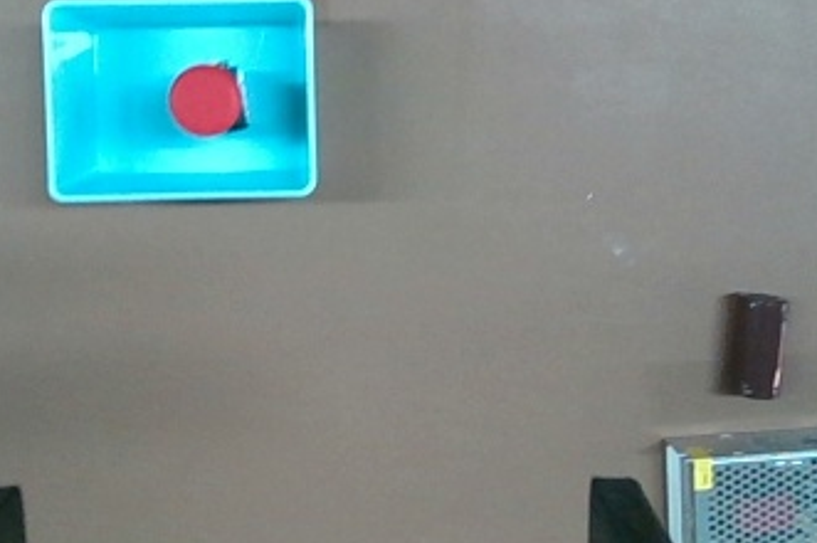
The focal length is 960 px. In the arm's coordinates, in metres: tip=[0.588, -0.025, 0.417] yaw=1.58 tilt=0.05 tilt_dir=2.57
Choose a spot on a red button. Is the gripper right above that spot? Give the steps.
Red button: at (203, 97)
Where the gripper would land: (339, 212)
Gap right in the image: about -0.068 m
Gap up in the image: about 0.073 m
Image right, in the arm's axes = (cos(yaw), sin(yaw)) = (cos(1.58), sin(1.58)) = (-0.009, 1.000)
Image up, in the arm's axes = (-sin(yaw), cos(yaw)) = (-1.000, -0.009)
Move = gap right * image right + gap up * image up = -0.068 * (-0.009, 1.000) + 0.073 * (-1.000, -0.009) = (-0.072, -0.069) m
Target = tip + move = (0.588, -0.025) + (-0.072, -0.069) = (0.516, -0.094) m
Distance to move = sqrt((-0.072)^2 + (-0.069)^2) = 0.100 m
Lined up (within 0.02 m)? 0.100 >= 0.02, so no
